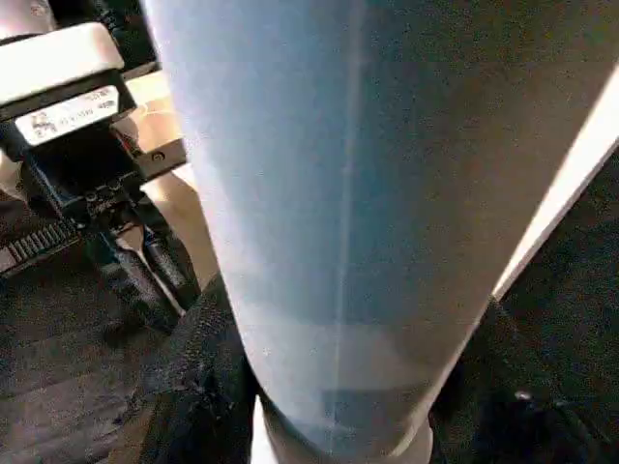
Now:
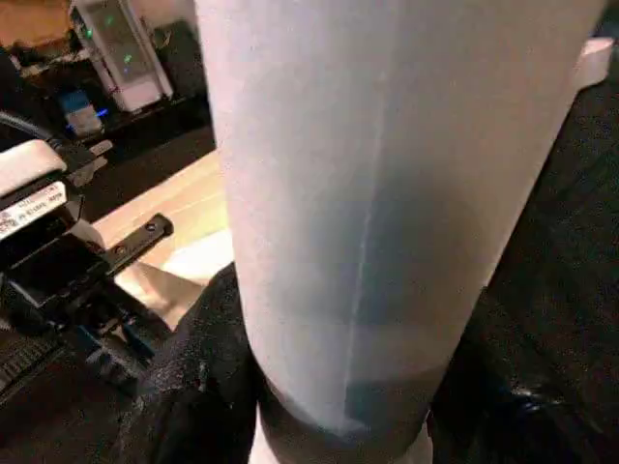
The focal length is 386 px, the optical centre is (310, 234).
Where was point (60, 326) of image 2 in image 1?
[80, 225]
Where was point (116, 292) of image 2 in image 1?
[142, 202]
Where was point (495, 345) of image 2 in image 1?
on the gripper
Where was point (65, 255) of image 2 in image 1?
[96, 151]
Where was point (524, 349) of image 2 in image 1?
on the gripper
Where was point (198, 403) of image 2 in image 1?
on the gripper
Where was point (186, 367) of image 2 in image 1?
on the gripper
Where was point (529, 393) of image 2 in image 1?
on the gripper
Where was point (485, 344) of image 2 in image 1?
on the gripper
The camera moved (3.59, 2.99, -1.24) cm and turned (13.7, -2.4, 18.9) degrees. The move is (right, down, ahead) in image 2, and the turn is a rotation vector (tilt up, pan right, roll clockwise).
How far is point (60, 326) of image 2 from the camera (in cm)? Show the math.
In image 1: (80, 225)
Lens distortion: small
With the camera's turn undone = (80, 225) rotated by (-13.7, 2.4, -18.9) degrees = (116, 391)
Shift in y = 391 - 326 = 65 px
Pixels from centre = 391 - 234 = 157 px
Depth = (focal length * move down - pixels from centre * move ahead) / shift = (386 * 2.99 - 157 * (-1.24)) / 65 = (1154.14 - (-194.68)) / 65 = 1348.82 / 65 = 20.8 cm
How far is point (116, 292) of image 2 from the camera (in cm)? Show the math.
In image 1: (142, 202)
Lens distortion: small
With the camera's turn undone = (142, 202) rotated by (-13.7, 2.4, -18.9) degrees = (171, 347)
Shift in x = 171 - 116 = 55 px
Pixels from centre = 171 - 310 = -139 px
Depth = (focal length * move right - pixels from centre * move ahead) / shift = (386 * 3.59 - (-139) * (-1.24)) / 55 = (1385.74 - 172.36) / 55 = 1213.38 / 55 = 22.1 cm
